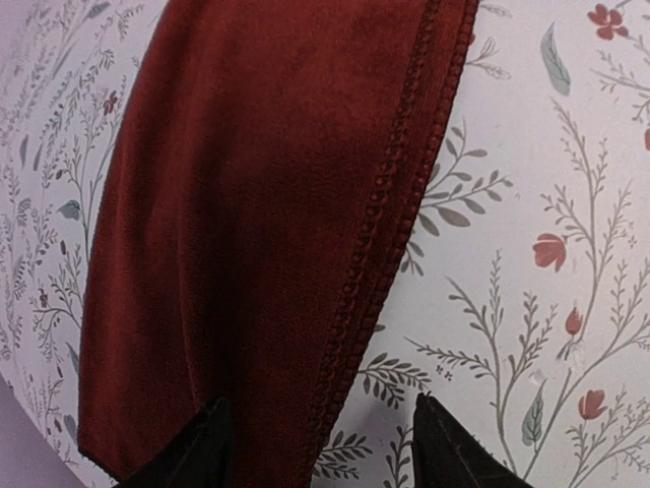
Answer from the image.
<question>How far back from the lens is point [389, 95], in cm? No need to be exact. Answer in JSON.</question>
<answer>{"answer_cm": 11}</answer>
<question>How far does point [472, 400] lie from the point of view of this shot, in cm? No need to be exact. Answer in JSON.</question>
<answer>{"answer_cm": 10}</answer>
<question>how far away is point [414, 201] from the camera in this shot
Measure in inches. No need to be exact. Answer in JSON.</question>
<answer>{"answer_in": 4}</answer>
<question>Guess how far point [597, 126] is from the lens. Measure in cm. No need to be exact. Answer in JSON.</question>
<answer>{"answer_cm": 9}</answer>
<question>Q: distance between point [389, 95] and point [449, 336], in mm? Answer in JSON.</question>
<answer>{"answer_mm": 81}</answer>
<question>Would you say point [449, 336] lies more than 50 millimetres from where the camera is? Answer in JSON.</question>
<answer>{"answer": true}</answer>
